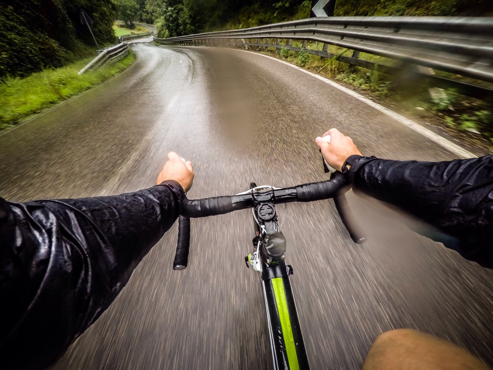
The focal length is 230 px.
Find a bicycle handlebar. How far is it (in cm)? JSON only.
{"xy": [270, 197], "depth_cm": 53.6}
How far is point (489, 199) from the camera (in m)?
0.443
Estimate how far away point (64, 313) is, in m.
0.344
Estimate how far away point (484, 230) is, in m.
0.444
